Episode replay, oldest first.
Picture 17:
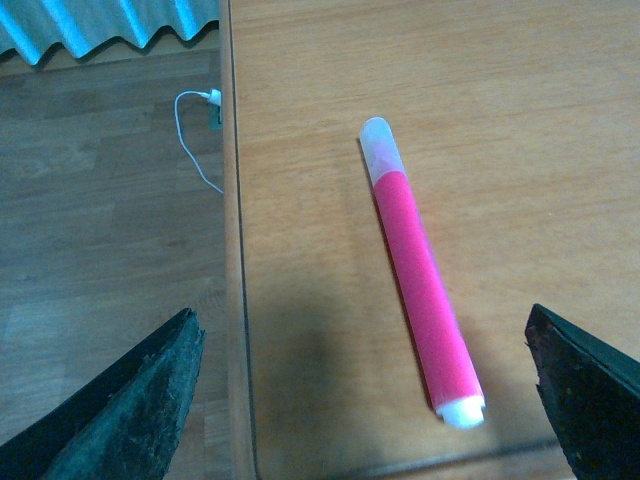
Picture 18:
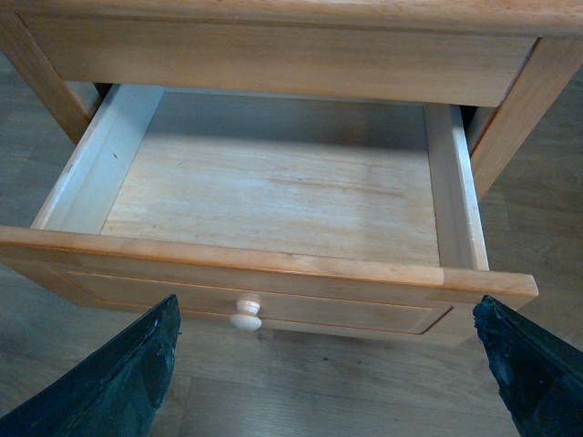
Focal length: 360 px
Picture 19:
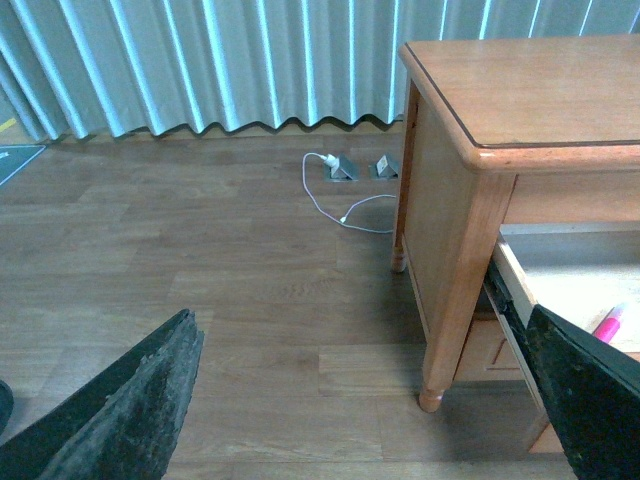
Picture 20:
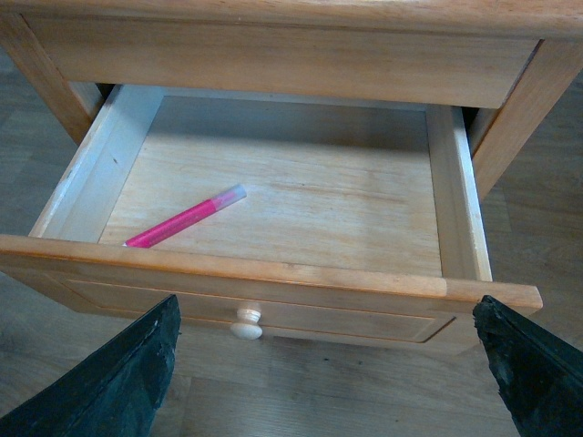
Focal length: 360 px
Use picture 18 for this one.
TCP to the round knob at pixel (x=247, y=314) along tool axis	0.120m
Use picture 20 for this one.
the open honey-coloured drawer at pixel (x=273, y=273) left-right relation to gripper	Left
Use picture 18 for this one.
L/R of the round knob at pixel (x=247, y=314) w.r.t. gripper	Left
